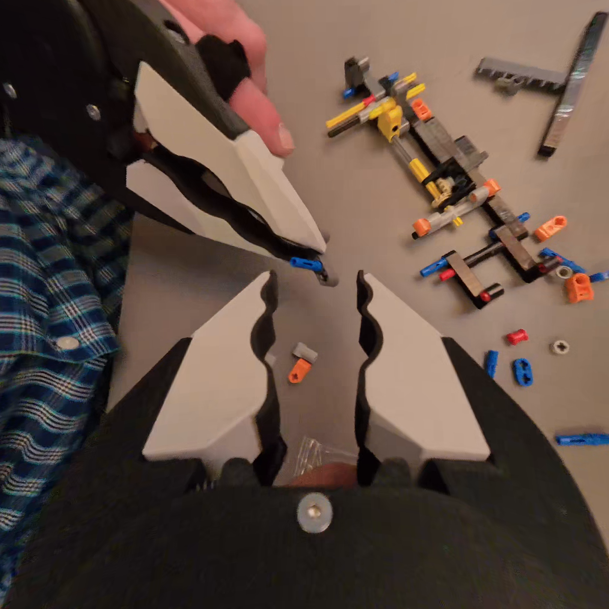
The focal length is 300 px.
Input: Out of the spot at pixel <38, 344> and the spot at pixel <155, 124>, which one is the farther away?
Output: The spot at pixel <38, 344>
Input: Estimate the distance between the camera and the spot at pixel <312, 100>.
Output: 23.6 cm
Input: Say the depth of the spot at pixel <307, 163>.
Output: 22.7 cm
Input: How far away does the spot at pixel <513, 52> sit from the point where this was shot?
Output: 20.2 cm
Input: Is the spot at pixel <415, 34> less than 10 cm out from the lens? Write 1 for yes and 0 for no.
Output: 0
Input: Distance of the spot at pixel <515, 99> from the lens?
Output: 19.6 cm
